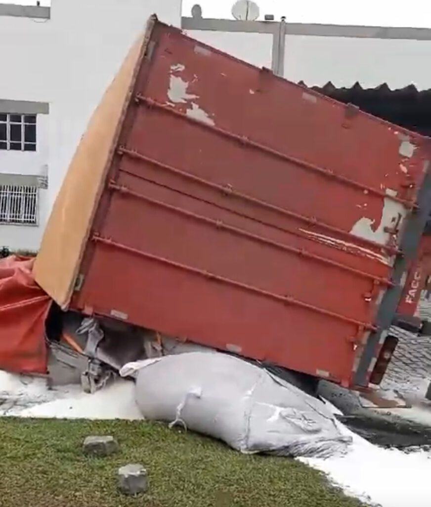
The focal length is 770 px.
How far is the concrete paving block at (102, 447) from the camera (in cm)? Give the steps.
Edge pixels: (82, 446), (118, 446)
Real size ≈ 19.0 cm
Size in pixels = 118 − 82 = 36 px
Depth = focal length × real size ÷ size in pixels = 770 × 19.0 ÷ 36 = 406.4 cm
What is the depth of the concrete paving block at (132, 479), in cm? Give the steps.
Edge pixels: (117, 479), (148, 479)
Real size ≈ 14.3 cm
Size in pixels = 148 − 117 = 31 px
Depth = focal length × real size ÷ size in pixels = 770 × 14.3 ÷ 31 = 355.2 cm
